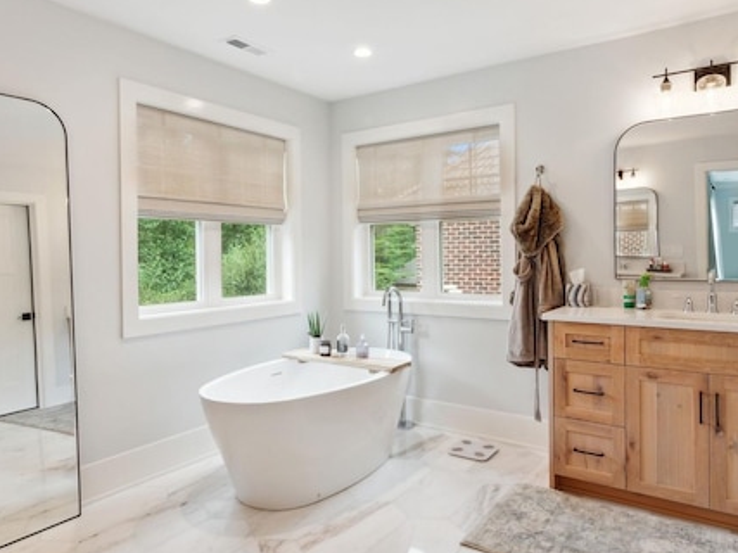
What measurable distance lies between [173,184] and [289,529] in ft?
6.80

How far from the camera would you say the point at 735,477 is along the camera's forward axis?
2472mm

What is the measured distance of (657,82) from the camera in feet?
10.0

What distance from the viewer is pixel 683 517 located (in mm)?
2632

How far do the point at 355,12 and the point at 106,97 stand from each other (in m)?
1.43

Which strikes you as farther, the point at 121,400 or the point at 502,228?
the point at 502,228

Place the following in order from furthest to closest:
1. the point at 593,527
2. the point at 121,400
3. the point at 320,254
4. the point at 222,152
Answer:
the point at 320,254, the point at 222,152, the point at 121,400, the point at 593,527

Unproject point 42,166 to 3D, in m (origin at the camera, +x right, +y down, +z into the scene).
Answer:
(-1.61, -0.54, 2.66)

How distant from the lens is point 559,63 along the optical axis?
336 centimetres

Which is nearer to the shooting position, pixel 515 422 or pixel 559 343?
pixel 559 343

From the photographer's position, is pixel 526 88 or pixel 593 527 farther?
pixel 526 88

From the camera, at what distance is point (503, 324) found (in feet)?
12.1

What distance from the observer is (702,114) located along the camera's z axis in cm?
291

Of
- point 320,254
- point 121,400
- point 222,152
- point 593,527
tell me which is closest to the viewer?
point 593,527

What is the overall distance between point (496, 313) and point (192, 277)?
2089 mm

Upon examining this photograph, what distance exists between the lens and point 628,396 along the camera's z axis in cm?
272

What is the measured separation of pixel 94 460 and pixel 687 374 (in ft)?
9.90

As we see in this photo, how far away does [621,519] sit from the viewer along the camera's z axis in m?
2.65

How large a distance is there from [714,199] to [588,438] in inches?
57.6

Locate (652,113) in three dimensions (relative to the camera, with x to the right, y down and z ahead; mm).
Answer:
(1656, -957, 3077)

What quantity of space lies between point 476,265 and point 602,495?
1705 millimetres

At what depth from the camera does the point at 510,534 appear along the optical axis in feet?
8.26

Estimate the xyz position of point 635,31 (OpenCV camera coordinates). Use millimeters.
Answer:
(1555, -1430, 3052)
